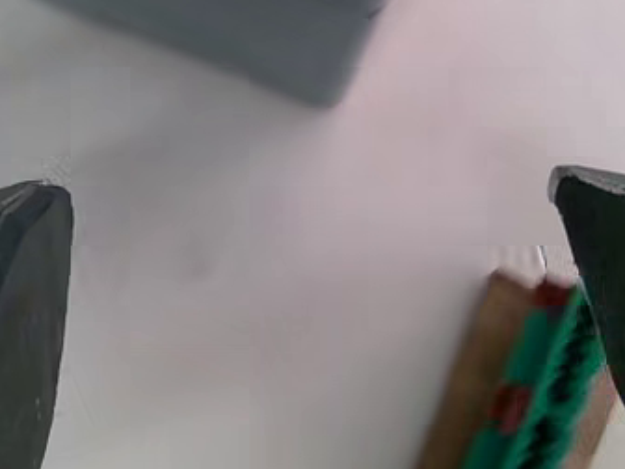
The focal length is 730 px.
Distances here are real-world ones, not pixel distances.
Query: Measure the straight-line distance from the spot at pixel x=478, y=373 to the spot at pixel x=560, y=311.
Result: Around 19 millimeters.
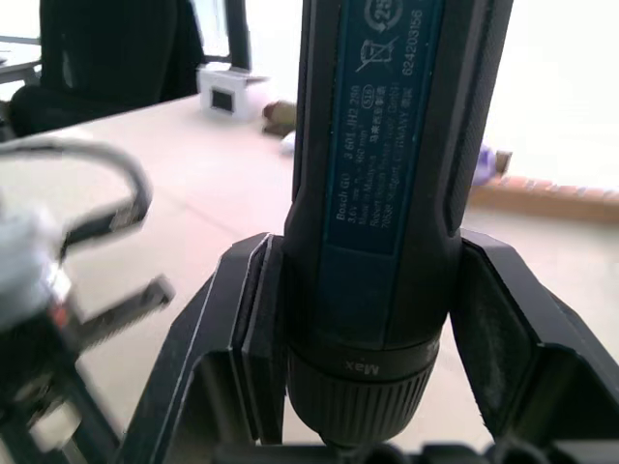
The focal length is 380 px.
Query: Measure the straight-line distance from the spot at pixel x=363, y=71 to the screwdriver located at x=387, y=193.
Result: Around 21 millimeters.
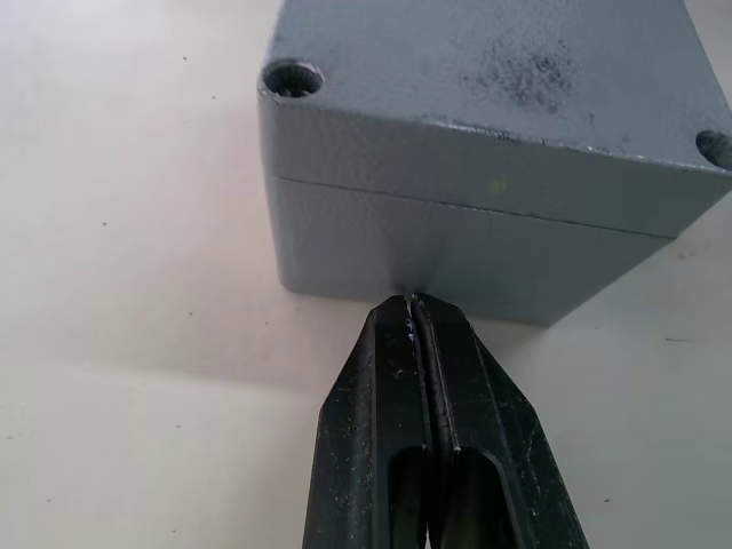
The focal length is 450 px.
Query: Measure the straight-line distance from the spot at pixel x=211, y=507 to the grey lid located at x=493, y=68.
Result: Around 92 millimeters.
